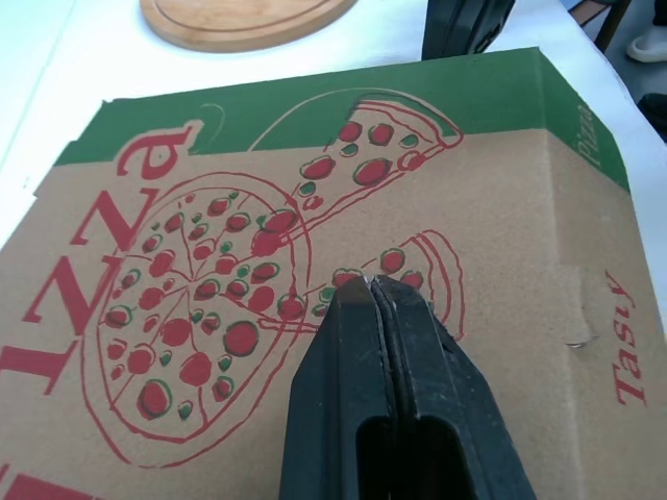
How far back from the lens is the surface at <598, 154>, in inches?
5.0 in.

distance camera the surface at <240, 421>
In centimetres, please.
8.9 cm.

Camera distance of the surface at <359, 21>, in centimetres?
31.3 cm.

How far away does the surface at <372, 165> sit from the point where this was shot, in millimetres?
124 mm.

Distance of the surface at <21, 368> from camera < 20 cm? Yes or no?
Yes.

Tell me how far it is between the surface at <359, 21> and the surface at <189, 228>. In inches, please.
10.2 in.

